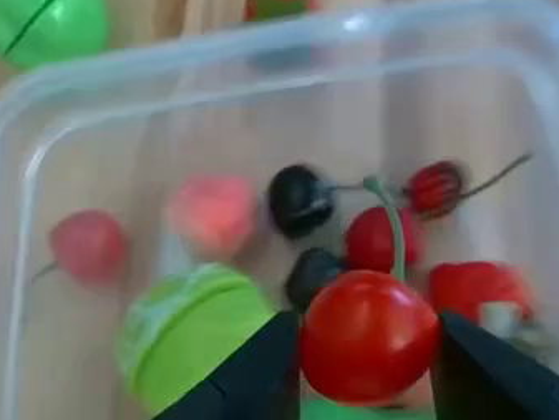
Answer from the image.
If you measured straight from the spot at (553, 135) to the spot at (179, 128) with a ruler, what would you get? 14.4 cm.
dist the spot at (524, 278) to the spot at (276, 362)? 12.6 cm.
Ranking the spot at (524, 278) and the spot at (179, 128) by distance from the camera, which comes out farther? The spot at (179, 128).
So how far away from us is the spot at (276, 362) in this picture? 8.0 cm.
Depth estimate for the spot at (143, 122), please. 23.0 cm.
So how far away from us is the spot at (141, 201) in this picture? 21.6 cm.
